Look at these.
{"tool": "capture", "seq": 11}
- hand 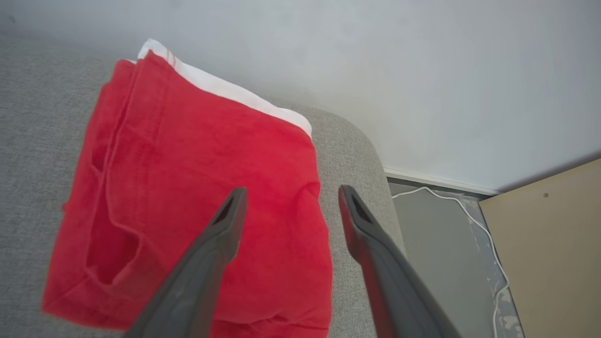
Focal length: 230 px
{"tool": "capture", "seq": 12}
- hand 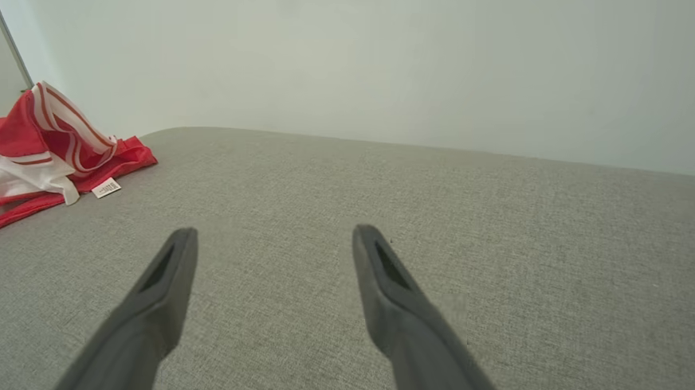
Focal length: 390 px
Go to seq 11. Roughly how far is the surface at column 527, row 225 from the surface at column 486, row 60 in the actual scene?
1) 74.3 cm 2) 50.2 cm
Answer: 1
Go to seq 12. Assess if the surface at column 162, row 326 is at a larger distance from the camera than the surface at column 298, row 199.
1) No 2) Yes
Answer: 1
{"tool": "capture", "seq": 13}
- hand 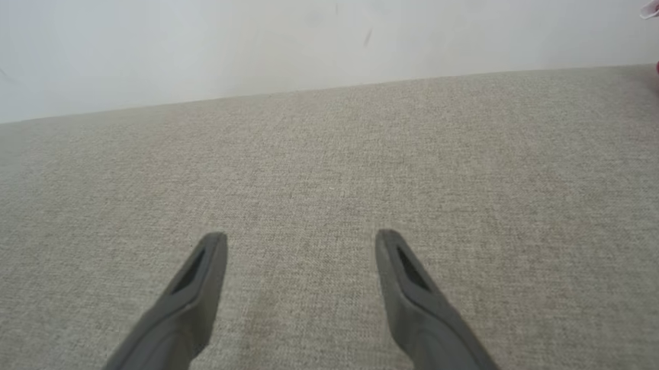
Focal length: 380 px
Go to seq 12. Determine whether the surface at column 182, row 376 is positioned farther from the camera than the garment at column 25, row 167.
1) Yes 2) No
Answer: 2
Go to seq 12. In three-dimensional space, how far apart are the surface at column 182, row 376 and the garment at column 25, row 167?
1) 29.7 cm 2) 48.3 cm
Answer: 1
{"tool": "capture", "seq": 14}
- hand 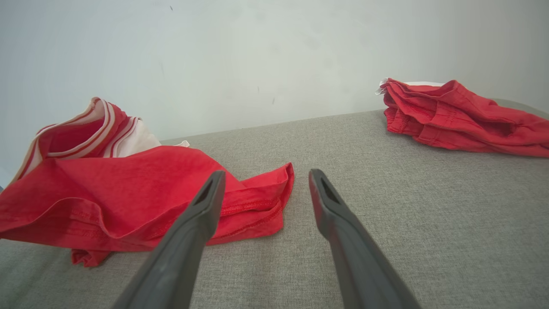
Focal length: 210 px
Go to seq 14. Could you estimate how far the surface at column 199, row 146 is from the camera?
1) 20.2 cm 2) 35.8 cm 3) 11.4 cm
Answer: 2
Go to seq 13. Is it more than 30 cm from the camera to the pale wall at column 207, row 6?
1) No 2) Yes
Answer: 2
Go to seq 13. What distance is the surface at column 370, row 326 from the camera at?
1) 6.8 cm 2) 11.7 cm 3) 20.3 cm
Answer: 2
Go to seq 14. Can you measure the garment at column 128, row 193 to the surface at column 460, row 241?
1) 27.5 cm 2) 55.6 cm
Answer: 1
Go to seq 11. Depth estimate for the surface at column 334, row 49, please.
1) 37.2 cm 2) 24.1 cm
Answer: 1
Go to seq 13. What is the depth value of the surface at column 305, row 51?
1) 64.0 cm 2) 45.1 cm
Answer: 2
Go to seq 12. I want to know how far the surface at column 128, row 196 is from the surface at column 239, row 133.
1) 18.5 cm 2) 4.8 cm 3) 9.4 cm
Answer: 1
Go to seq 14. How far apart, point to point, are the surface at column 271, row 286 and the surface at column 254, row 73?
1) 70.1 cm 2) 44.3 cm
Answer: 2
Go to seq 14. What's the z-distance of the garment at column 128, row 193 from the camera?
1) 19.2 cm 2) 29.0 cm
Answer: 1
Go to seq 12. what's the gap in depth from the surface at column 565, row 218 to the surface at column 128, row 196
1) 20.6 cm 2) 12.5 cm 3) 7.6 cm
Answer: 3
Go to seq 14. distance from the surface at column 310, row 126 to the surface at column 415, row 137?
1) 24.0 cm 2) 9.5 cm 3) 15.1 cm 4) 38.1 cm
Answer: 3
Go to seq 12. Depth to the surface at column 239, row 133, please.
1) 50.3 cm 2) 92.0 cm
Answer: 1
